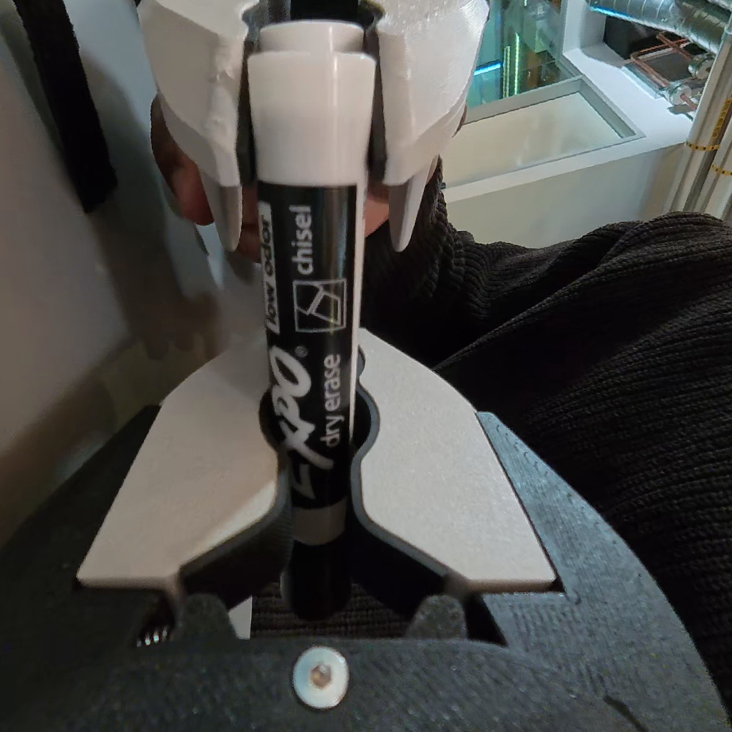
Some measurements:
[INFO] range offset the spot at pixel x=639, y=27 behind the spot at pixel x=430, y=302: 3.104m
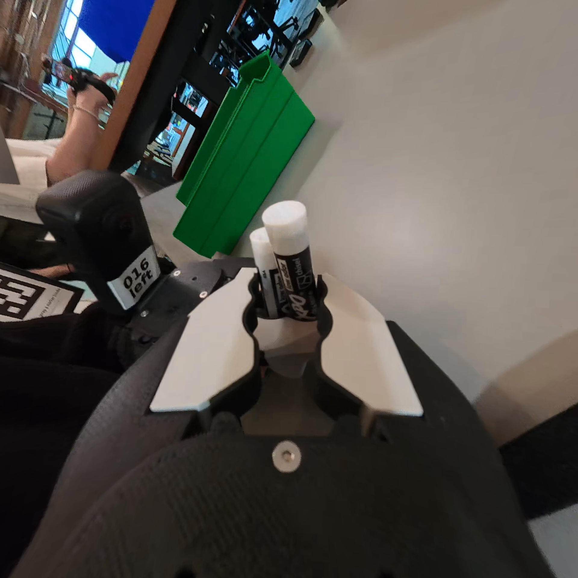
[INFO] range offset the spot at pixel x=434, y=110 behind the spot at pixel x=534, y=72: 0.050m
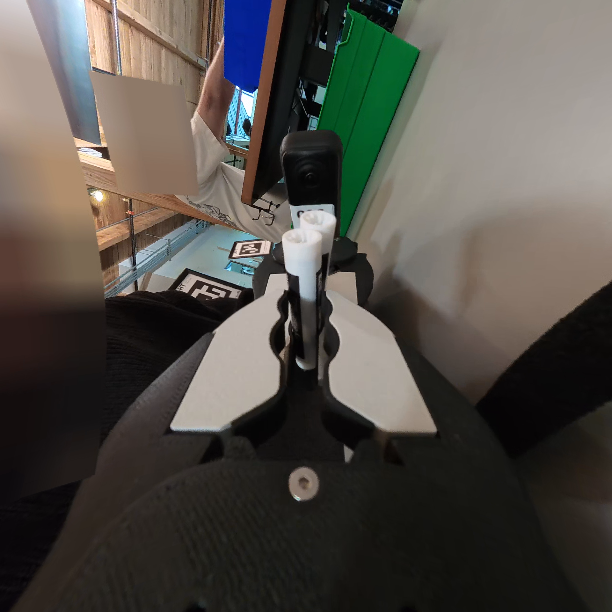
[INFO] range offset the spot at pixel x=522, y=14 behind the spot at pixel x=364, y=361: 0.064m
